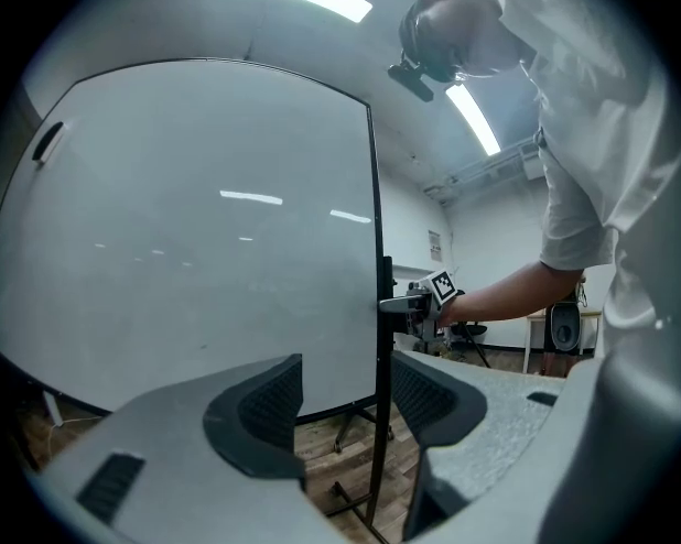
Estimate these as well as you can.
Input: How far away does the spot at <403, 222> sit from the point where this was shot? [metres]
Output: 2.437m.
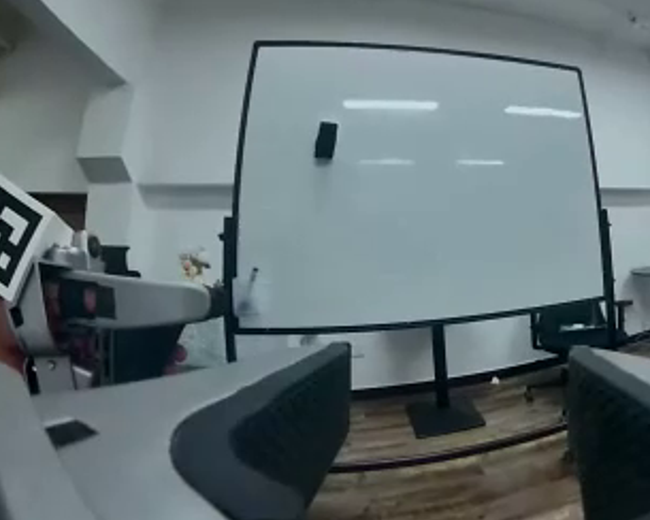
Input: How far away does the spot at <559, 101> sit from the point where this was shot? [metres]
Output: 0.856m.
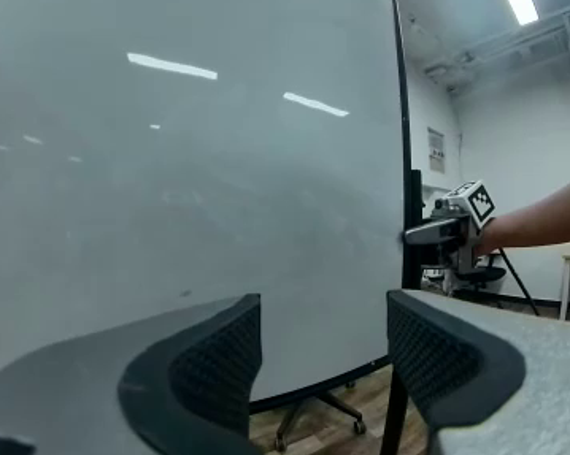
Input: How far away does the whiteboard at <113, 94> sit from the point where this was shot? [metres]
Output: 0.194m.
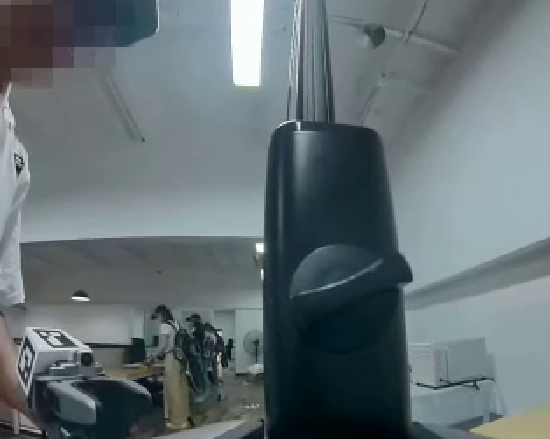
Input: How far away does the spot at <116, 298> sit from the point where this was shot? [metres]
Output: 4.764m.
